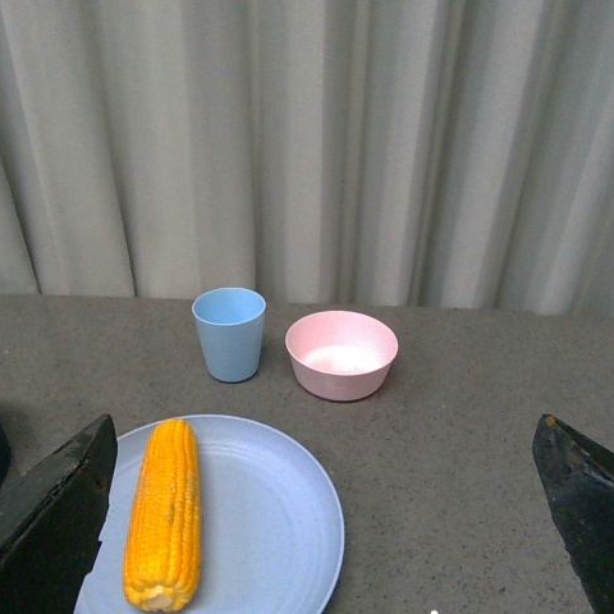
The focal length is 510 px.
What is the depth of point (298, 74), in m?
0.576
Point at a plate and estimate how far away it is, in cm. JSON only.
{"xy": [270, 505], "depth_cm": 41.4}
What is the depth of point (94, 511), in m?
0.089
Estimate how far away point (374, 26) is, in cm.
56.8
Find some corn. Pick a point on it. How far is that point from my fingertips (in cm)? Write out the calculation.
Where the fingertips would meet: pixel (313, 427), depth ≈ 10.0 cm
Corn: pixel (163, 550), depth ≈ 33.3 cm
Forward = object depth − fingertip depth = 33.3 − 10.0 = 23.3 cm
Right of the fingertips ≈ -8.0 cm
Down from the fingertips ≈ 13.4 cm
Total distance = √(forward² + right² + down²) = √(23.3² + (-8.0)² + 13.4²) = 28.0 cm
